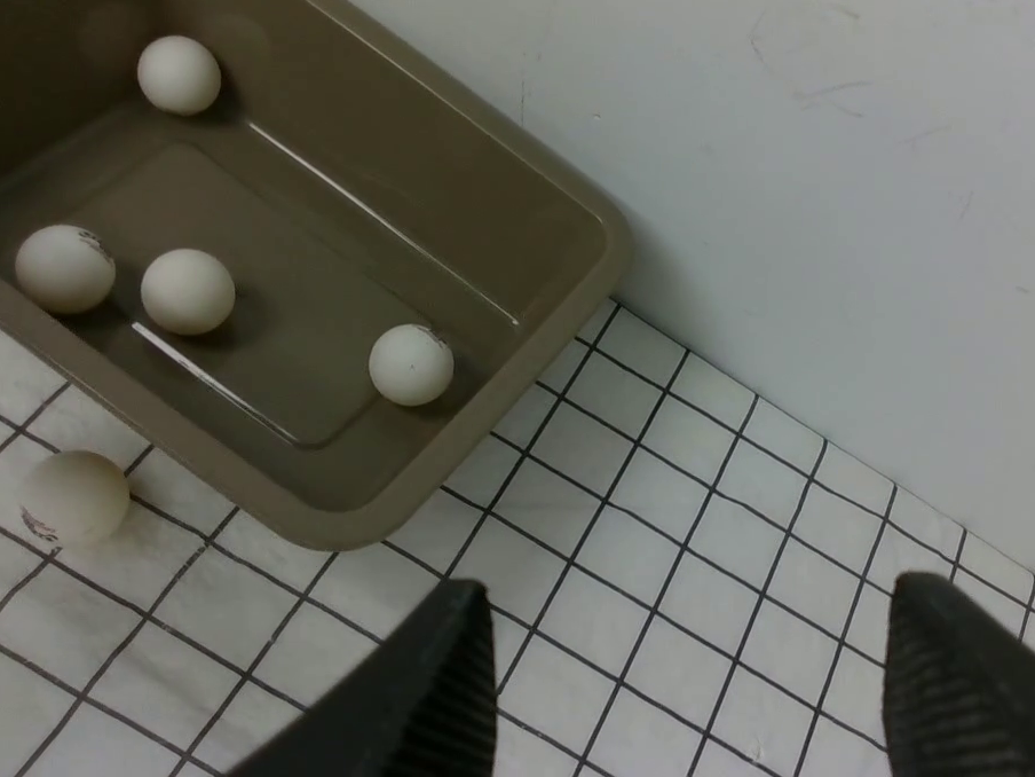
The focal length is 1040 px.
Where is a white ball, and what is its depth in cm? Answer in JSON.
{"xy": [175, 62], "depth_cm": 53.3}
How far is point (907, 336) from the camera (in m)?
0.517
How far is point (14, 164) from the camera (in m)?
0.507
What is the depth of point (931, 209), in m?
0.459
